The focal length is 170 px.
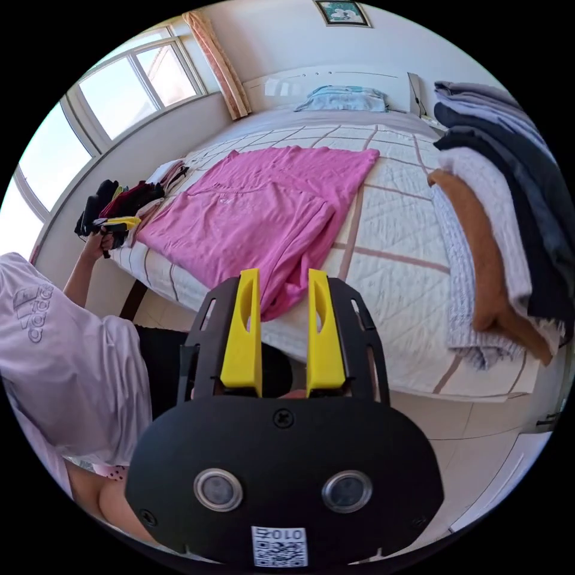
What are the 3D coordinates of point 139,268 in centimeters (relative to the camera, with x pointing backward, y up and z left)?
(-41.5, 8.1, 48.0)

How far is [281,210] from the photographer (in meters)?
0.271

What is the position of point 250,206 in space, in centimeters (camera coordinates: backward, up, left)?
(-31.1, 17.6, 7.6)

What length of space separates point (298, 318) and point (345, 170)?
34.2 cm

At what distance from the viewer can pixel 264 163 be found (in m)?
0.407

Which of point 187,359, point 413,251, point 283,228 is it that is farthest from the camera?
point 283,228

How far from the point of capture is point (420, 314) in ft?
0.529

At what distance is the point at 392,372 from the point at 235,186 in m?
0.502

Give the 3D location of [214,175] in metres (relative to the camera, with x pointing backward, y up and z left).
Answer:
(-0.469, 0.413, 0.256)

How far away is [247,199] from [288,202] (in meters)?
0.112

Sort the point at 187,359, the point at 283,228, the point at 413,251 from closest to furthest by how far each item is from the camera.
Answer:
the point at 187,359 → the point at 413,251 → the point at 283,228

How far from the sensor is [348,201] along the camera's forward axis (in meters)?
0.254

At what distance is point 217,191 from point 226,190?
3.2 centimetres

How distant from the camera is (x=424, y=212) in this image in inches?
8.73

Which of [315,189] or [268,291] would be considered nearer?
[268,291]

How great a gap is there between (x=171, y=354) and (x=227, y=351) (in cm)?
31.7

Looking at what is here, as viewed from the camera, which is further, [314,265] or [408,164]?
[408,164]

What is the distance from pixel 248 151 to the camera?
1.708ft

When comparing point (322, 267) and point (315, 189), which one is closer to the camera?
point (322, 267)

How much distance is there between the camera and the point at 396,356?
0.550 ft

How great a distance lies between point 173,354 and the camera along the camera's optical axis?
0.925ft

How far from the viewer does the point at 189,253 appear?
0.304 m

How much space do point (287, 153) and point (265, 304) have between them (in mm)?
488
